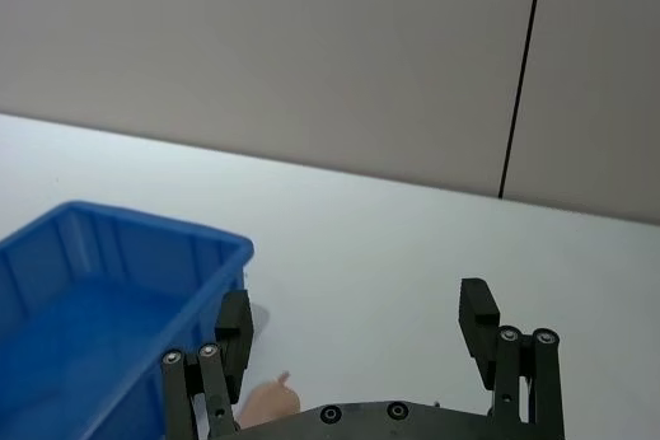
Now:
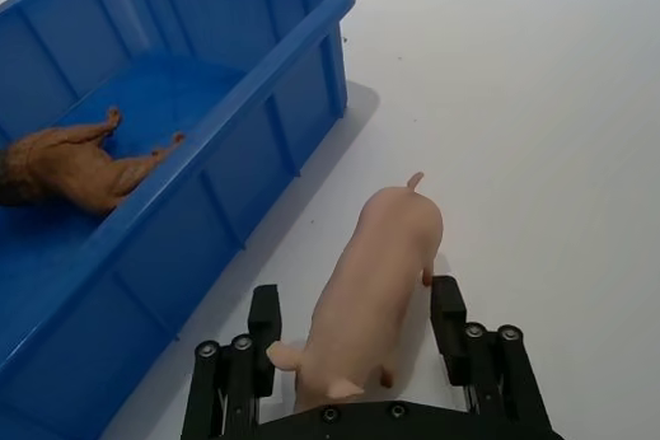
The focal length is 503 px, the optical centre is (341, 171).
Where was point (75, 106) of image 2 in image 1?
[25, 323]
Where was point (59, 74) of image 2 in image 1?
[19, 298]
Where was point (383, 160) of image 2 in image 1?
[271, 364]
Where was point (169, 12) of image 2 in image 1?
[115, 250]
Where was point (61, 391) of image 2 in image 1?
out of view
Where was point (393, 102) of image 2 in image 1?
[280, 318]
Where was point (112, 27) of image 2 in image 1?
[65, 259]
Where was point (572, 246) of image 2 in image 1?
hidden
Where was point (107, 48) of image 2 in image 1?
[59, 276]
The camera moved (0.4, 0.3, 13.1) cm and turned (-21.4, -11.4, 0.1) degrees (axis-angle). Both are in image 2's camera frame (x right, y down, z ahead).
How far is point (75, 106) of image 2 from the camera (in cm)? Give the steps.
Match in image 1: (25, 323)
Lens distortion: small
With the camera's turn undone = (25, 323) rotated by (21.4, 11.4, -0.1) degrees = (160, 126)
Disparity in x = 160 - 75 = 85 px
Pixels from centre = 160 - 341 = -181 px
Depth = (focal length * move right - pixels from centre * move ahead) / disparity = (503 * 0.4 - (-181) * 13.1) / 85 = (201.2 - (-2371.1)) / 85 = 2572.3 / 85 = 30.3 cm
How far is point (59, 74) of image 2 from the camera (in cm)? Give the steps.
Match in image 1: (19, 298)
Lens distortion: small
With the camera's turn undone = (19, 298) rotated by (21.4, 11.4, -0.1) degrees = (151, 104)
Disparity in x = 151 - 59 = 92 px
Pixels from centre = 151 - 341 = -190 px
Depth = (focal length * move right - pixels from centre * move ahead) / disparity = (503 * 0.4 - (-190) * 13.1) / 92 = (201.2 - (-2489)) / 92 = 2690.2 / 92 = 29.2 cm
